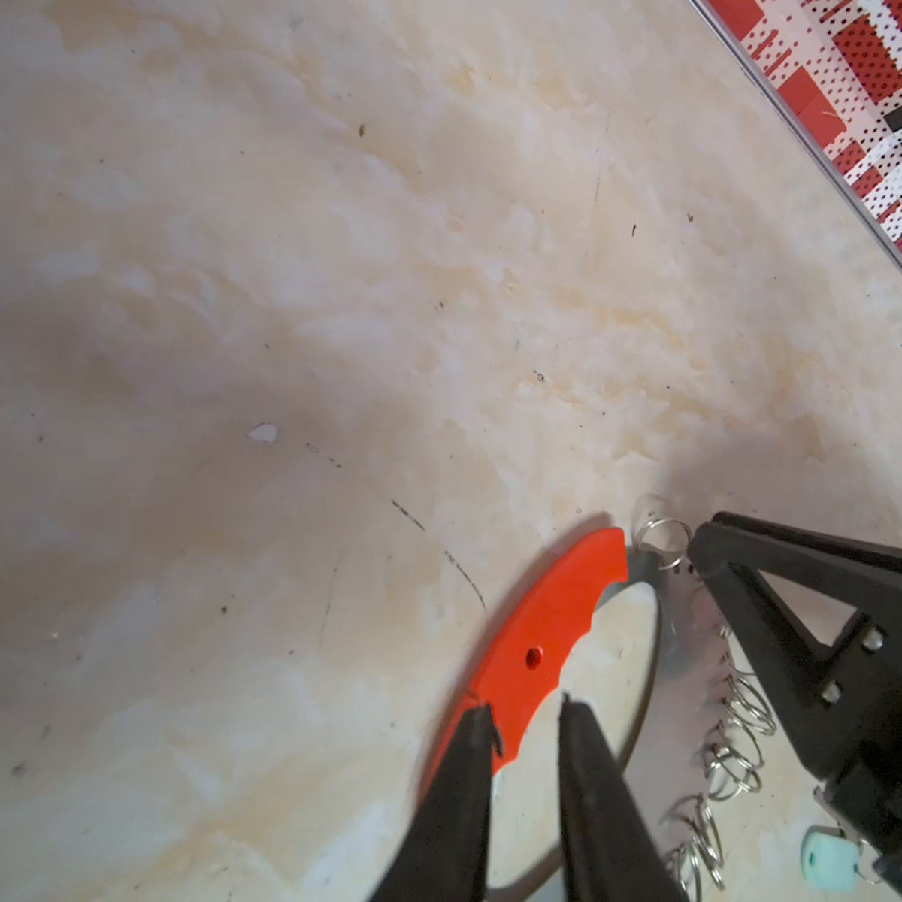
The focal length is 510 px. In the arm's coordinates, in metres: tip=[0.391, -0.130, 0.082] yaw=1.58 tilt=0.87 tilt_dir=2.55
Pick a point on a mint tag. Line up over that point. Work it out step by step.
Mint tag: pixel (827, 855)
Going straight down, the gripper lands at: (521, 740)
Error right in the picture ≈ 0.237 m
Error up in the picture ≈ -0.106 m
Picture right, in the arm's axes = (cos(yaw), sin(yaw)) = (cos(1.58), sin(1.58)) = (-0.009, 1.000)
Picture up, in the arm's axes = (-sin(yaw), cos(yaw)) = (-1.000, -0.009)
Move = error right × picture right + error up × picture up = 0.237 × (-0.009, 1.000) + (-0.106) × (-1.000, -0.009) = (0.104, 0.238) m
Goal = tip + move = (0.391, -0.130) + (0.104, 0.238) = (0.495, 0.108) m
Length of the move = √(0.104² + 0.238²) = 0.260 m
Lined up already (within 0.02 m)? 0.260 ≥ 0.02, so no
